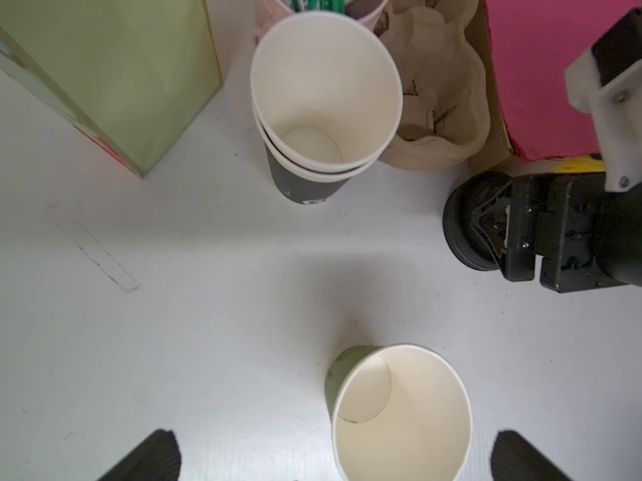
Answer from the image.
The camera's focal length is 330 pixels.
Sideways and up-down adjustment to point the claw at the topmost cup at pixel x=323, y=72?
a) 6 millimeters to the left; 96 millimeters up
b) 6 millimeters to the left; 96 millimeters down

a

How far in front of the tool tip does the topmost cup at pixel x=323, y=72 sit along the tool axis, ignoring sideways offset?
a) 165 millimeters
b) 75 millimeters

a

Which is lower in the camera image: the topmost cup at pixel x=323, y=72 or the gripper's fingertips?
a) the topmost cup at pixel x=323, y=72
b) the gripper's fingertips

b

